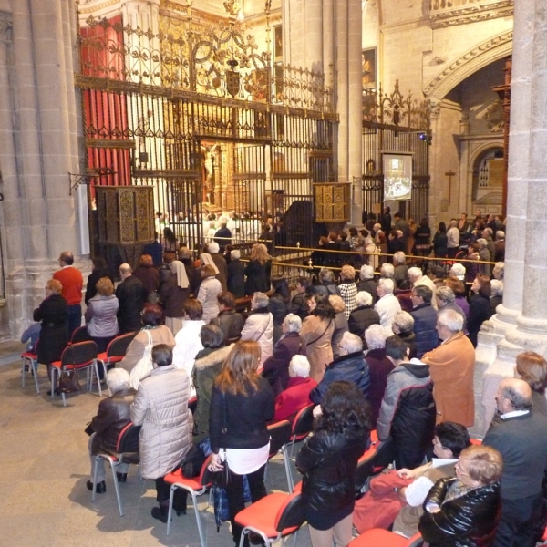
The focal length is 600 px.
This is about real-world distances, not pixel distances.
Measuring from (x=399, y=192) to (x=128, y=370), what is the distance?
13.6 m

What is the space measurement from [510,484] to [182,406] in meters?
2.25

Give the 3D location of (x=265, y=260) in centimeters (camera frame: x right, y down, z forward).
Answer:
(-12, -21, 959)

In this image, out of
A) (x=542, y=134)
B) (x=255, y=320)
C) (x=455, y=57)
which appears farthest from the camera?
(x=455, y=57)

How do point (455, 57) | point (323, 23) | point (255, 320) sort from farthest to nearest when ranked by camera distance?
point (455, 57) → point (323, 23) → point (255, 320)

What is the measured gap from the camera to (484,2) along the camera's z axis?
18438 mm

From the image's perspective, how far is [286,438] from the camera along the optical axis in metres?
4.53

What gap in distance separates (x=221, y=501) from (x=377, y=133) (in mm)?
15436

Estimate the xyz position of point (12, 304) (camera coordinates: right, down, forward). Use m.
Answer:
(-4.03, 0.47, 9.28)

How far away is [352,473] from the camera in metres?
3.39

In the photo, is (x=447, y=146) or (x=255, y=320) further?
(x=447, y=146)

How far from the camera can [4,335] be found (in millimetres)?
9297

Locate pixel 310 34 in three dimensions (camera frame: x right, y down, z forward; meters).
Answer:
(0.91, -5.91, 14.85)

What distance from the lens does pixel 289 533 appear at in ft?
11.7

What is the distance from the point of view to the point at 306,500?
335cm

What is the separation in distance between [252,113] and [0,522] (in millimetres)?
10679

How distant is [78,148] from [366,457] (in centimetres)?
741

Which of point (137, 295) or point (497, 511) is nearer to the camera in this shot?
point (497, 511)

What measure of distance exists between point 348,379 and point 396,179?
46.1ft

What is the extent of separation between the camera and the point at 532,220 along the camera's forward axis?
4980 millimetres

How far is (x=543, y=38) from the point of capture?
4.74 metres

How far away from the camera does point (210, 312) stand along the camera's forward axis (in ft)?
26.9
